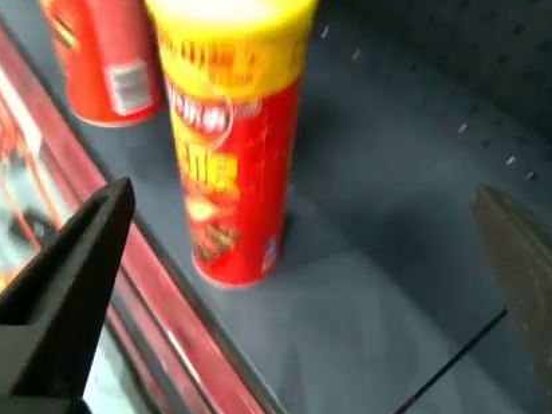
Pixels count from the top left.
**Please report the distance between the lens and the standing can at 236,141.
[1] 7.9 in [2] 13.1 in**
1

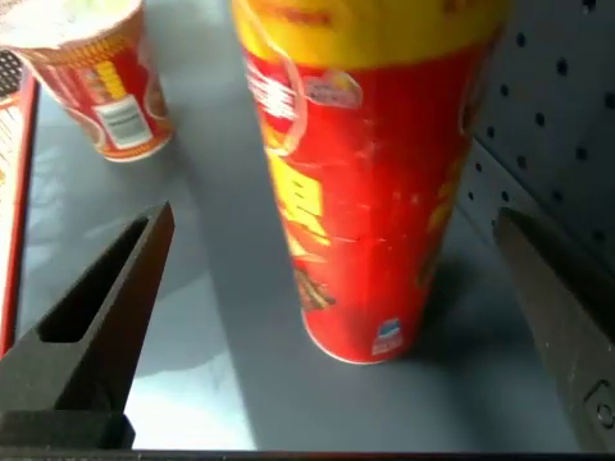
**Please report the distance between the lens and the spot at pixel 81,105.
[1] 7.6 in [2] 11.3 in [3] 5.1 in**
2

